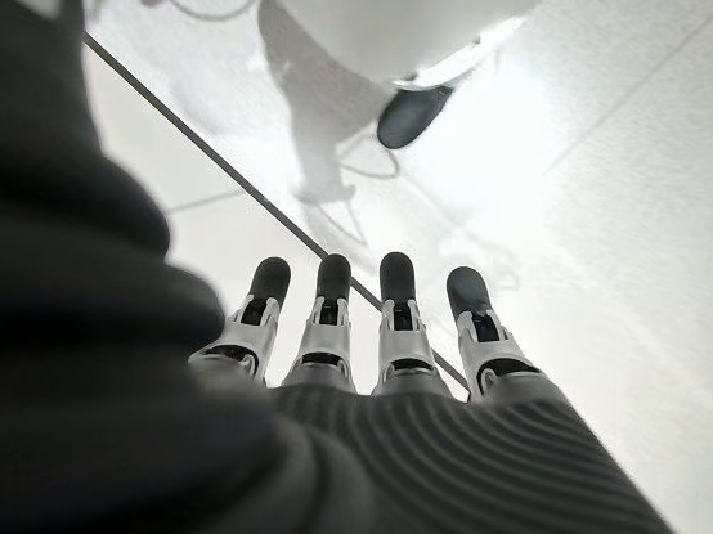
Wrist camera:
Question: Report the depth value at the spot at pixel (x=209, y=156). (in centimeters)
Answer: 56.1 centimeters

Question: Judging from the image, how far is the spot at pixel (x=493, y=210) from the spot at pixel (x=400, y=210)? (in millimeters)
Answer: 129 millimeters

